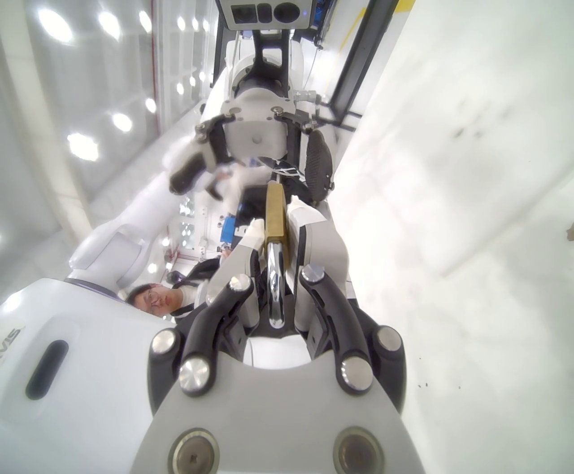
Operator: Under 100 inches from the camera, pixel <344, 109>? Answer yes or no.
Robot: yes
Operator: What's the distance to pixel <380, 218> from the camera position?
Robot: The distance between the lens and pixel <380, 218> is 13.2 inches.
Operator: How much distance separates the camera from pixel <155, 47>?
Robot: Seen from the camera, pixel <155, 47> lies at a depth of 160.4 inches.
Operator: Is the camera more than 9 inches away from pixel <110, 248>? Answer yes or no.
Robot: yes
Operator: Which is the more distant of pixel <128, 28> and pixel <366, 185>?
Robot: Of the pair pixel <128, 28> and pixel <366, 185>, the one farther out is pixel <128, 28>.
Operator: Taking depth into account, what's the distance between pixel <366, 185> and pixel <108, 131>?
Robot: The estimated distance from pixel <108, 131> to pixel <366, 185> is 204.2 inches.
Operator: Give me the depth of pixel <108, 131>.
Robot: Measured from the camera, pixel <108, 131> is 151.8 inches away.
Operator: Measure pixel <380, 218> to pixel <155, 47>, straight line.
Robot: The Euclidean distance from pixel <380, 218> to pixel <155, 47> measures 231.5 inches.
